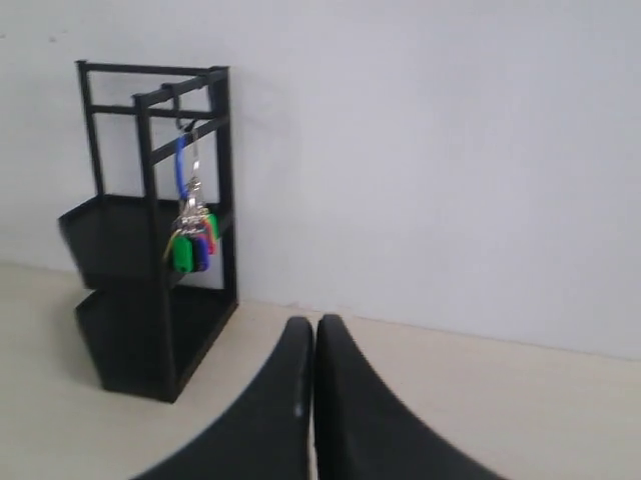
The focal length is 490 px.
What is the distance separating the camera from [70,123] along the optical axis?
81.1 cm

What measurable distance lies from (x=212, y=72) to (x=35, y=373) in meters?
0.481

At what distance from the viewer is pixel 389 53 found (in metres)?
0.630

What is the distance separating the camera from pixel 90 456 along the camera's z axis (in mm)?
565

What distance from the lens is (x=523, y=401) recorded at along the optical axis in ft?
2.113

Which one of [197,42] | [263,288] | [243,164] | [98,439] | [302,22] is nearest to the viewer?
[98,439]

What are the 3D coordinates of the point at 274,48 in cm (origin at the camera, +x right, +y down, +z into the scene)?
(-5.9, -23.1, 66.8)

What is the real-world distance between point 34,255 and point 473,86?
2.757 ft

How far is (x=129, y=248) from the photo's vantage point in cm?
65.1

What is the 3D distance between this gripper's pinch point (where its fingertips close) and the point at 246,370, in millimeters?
611

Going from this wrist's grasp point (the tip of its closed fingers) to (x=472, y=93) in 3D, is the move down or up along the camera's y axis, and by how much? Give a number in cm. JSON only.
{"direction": "up", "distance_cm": 19.0}

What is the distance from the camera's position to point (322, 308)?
817 millimetres

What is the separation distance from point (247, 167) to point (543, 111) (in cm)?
41.2

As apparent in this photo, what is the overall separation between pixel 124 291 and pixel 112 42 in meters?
0.383

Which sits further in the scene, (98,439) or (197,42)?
(197,42)

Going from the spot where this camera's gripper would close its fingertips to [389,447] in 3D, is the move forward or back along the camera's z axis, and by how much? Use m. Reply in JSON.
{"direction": "back", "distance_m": 0.054}

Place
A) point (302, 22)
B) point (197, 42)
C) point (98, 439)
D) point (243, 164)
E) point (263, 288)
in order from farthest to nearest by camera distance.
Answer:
point (263, 288)
point (243, 164)
point (197, 42)
point (302, 22)
point (98, 439)

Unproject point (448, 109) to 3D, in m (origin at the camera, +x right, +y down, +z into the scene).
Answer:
(0.166, -0.141, 0.637)

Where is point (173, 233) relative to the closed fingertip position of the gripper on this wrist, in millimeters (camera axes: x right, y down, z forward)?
(-174, -15, 476)

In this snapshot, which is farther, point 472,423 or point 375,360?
point 375,360

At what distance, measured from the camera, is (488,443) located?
584 millimetres

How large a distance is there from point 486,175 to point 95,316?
24.39 inches

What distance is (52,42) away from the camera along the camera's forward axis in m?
0.760

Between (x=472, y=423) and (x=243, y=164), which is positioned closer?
(x=472, y=423)

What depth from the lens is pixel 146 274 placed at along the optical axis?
1.914ft

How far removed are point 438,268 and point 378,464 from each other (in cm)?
69.2

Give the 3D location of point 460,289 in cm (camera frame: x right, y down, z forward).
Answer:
(21.0, 10.5, 73.5)
